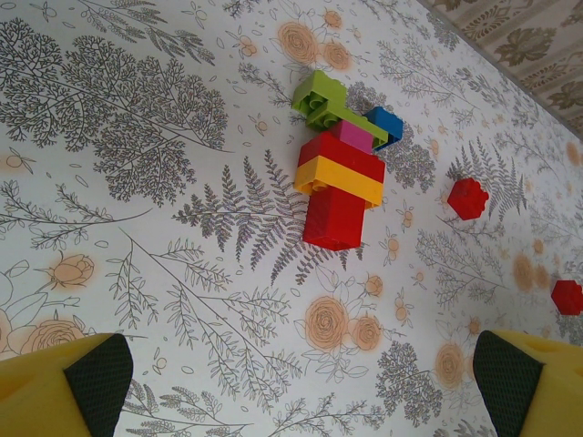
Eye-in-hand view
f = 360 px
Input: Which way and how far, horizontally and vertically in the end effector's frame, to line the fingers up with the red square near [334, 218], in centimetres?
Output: right 2.6 centimeters; down 4.0 centimeters
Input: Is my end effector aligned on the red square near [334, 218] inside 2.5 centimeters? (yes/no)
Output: no
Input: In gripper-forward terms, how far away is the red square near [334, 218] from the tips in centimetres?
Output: 16.2 centimeters
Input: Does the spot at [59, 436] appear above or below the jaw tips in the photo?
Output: below
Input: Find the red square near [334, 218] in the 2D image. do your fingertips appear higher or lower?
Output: lower
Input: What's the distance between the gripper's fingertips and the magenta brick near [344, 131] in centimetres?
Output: 21.1 centimeters
